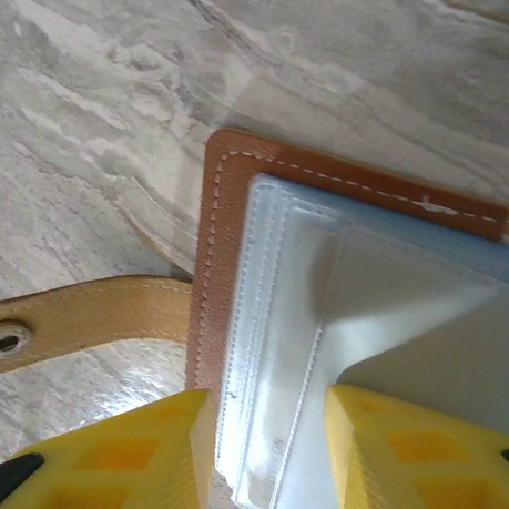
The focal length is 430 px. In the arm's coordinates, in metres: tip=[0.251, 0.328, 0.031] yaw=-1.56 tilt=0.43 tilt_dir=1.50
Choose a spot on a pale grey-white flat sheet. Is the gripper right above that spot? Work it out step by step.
Pale grey-white flat sheet: at (488, 366)
Where the gripper would land: (288, 380)
Error right in the picture ≈ 0.039 m
Error up in the picture ≈ 0.018 m
Picture right, in the arm's axes = (cos(yaw), sin(yaw)) = (cos(-1.56), sin(-1.56)) = (0.011, -1.000)
Picture up, in the arm's axes = (-sin(yaw), cos(yaw)) = (1.000, 0.011)
Move = error right × picture right + error up × picture up = 0.039 × (0.011, -1.000) + 0.018 × (1.000, 0.011) = (0.018, -0.039) m
Target = tip + move = (0.251, 0.328) + (0.018, -0.039) = (0.269, 0.289) m
Distance to move = √(0.018² + (-0.039)²) = 0.043 m
Lined up (within 0.02 m)? 0.043 ≥ 0.02, so no
